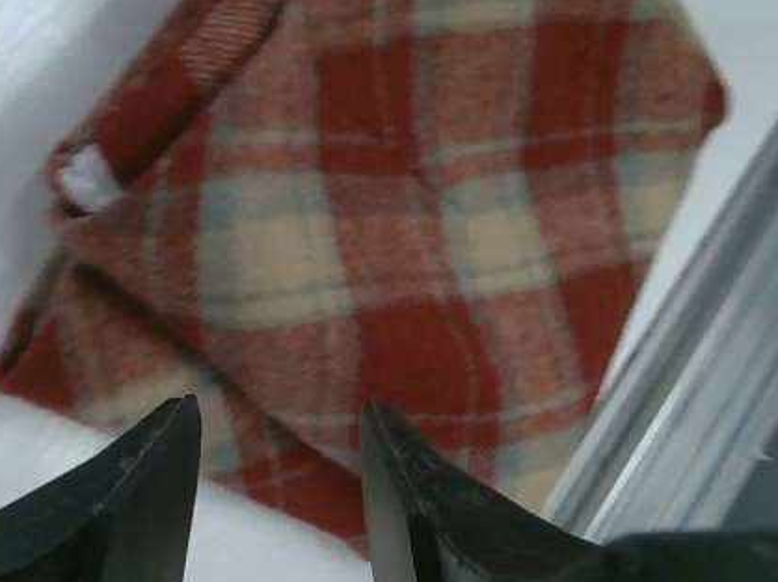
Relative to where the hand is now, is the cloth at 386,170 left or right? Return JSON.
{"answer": "right"}
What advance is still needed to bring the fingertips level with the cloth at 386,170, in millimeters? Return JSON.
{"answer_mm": 98}
